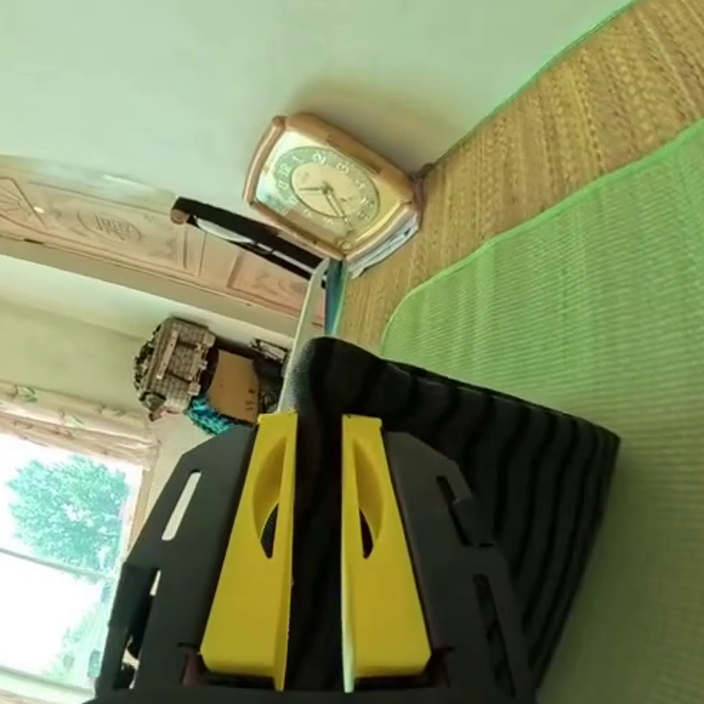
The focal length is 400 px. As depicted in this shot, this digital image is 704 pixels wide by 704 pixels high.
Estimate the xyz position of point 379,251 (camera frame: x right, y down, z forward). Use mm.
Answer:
(53, -189, 748)

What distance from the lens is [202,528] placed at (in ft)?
0.236

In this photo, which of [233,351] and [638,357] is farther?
[233,351]

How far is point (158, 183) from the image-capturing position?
32.89 inches

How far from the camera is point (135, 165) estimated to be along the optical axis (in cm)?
77.3

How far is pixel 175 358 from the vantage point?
1654 millimetres

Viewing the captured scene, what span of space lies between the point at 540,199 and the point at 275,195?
513mm

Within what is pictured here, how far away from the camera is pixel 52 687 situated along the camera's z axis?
159.4 centimetres

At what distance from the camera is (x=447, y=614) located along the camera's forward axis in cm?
6.0

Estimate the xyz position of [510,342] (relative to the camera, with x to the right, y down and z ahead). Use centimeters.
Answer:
(15.6, -1.3, 38.6)

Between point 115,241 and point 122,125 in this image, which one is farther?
point 115,241

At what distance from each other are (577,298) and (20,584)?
3104mm

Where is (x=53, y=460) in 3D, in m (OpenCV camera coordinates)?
(-1.841, 0.599, 1.985)

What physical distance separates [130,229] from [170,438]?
1.383 m

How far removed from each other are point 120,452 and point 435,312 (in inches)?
83.18

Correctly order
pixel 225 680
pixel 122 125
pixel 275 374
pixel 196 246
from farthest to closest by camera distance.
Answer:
pixel 275 374
pixel 196 246
pixel 122 125
pixel 225 680

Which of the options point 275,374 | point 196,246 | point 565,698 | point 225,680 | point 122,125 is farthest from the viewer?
point 275,374

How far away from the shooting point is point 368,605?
6.1 cm

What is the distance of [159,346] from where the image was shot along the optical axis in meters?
1.646

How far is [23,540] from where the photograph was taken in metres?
1.812

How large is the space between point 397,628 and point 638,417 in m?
0.265

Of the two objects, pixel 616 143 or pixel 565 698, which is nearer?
pixel 565 698

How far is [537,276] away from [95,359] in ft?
7.827
